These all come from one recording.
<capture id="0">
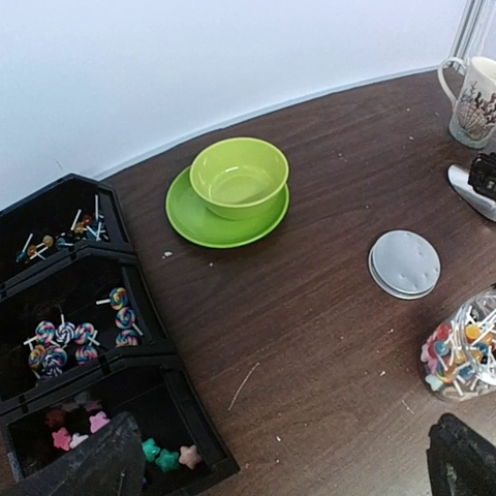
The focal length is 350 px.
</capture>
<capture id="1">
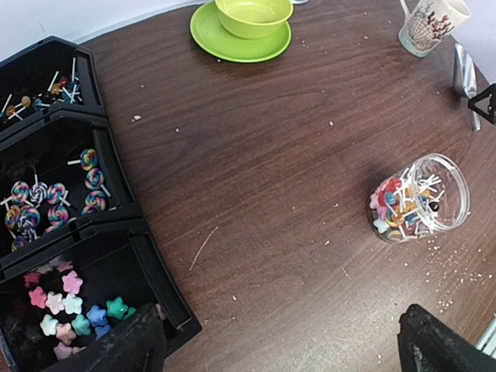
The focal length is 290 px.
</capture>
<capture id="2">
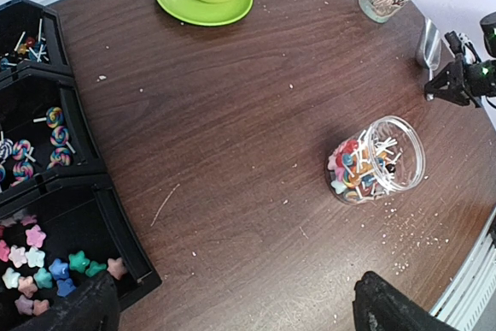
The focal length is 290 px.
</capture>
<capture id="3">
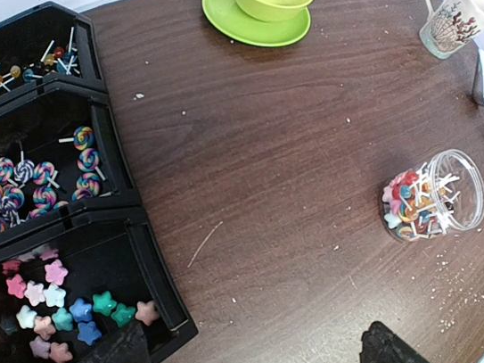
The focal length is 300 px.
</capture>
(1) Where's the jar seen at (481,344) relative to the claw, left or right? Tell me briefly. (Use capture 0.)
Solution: Confirmed: right.
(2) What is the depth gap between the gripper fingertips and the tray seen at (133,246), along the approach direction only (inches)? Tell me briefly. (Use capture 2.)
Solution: 4.8 inches in the pointing direction.
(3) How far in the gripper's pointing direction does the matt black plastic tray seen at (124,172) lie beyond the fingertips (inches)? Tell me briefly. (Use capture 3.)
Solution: 6.7 inches from the fingertips.
